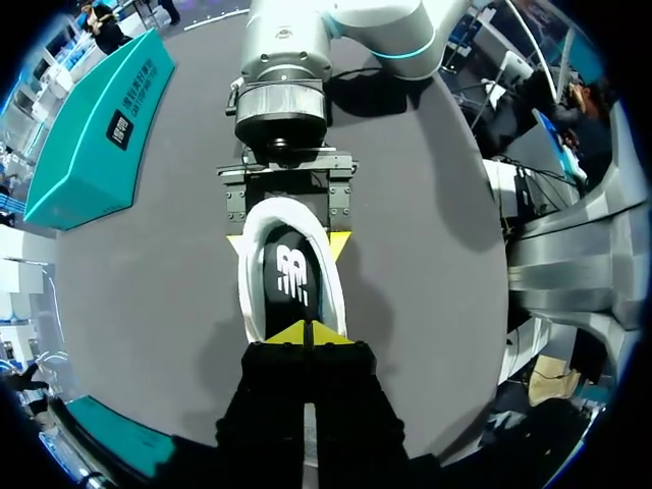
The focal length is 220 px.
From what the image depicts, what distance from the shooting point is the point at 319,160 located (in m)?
0.182

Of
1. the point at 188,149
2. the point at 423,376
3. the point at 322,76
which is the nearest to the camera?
the point at 322,76

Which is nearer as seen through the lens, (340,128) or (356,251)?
(356,251)

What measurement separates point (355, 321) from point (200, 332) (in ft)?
0.644

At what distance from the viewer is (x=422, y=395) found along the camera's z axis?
0.762 feet

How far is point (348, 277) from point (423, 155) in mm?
216

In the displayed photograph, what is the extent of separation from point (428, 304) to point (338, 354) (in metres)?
0.231

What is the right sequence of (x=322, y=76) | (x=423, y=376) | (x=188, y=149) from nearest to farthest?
(x=322, y=76)
(x=423, y=376)
(x=188, y=149)

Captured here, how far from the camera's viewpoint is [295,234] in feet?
0.689

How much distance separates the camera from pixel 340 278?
25.1 centimetres

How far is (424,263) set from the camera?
25.9cm

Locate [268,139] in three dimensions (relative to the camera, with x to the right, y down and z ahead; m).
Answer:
(-0.036, -0.076, 0.140)

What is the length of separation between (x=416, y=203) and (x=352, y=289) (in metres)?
0.144

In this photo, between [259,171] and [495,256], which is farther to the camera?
[495,256]

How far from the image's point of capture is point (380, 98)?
0.958 feet

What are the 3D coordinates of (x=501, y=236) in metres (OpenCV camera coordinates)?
(0.317, -0.012, 0.274)

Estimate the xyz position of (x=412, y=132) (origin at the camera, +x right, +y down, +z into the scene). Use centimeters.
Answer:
(14.7, -17.5, 28.6)

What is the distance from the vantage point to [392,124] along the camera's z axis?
0.285 metres

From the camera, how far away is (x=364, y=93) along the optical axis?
0.956 feet

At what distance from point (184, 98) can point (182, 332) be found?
39.7 cm

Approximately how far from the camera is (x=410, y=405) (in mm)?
229

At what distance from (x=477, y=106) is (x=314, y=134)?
1.994 metres

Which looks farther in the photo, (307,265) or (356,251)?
(356,251)
